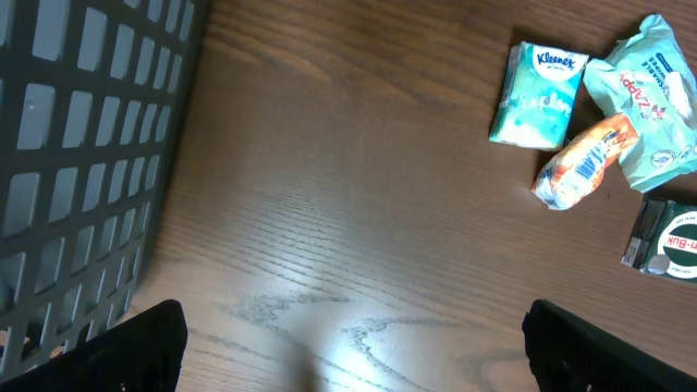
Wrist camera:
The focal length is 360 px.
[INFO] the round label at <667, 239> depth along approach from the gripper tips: 0.167 m
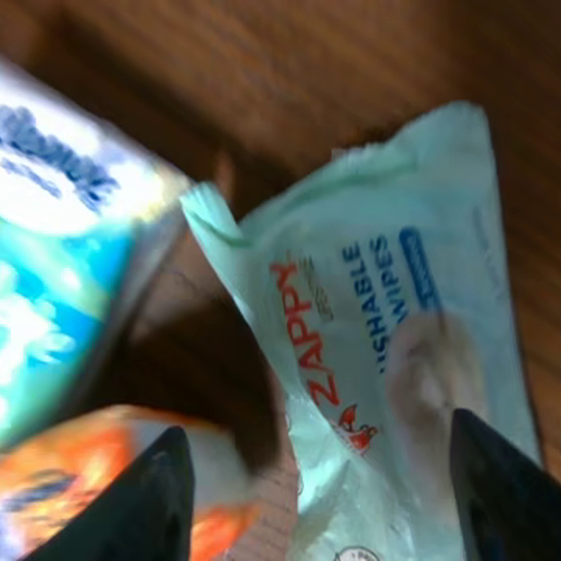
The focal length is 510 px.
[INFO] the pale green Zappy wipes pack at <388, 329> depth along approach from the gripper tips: 0.016 m
